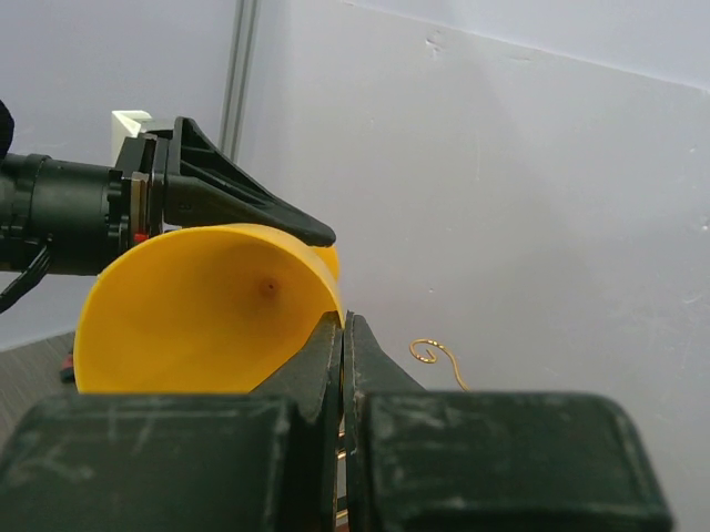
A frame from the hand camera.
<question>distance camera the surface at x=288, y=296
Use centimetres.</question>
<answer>18.0</answer>
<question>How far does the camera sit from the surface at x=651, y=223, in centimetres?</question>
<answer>48.4</answer>
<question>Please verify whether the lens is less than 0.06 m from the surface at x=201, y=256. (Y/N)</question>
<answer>N.</answer>
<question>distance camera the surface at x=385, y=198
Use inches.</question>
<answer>27.0</answer>
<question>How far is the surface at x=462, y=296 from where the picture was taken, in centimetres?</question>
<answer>64.1</answer>
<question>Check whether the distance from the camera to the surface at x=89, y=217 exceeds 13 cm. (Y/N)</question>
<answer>Y.</answer>
